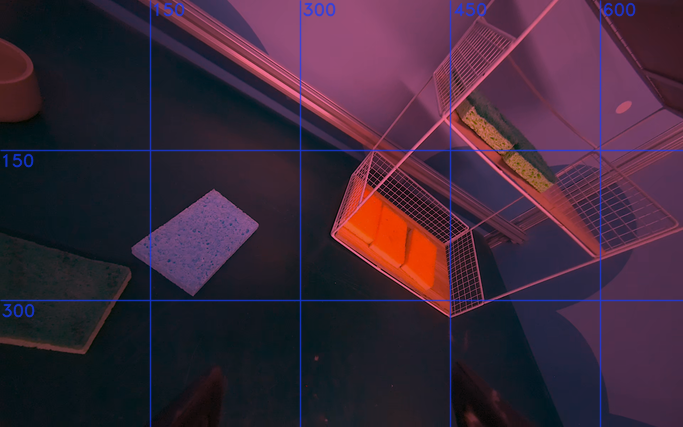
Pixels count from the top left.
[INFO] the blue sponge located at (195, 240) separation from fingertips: 24cm
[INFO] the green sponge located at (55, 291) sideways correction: left by 23cm
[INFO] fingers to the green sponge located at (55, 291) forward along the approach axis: 9cm
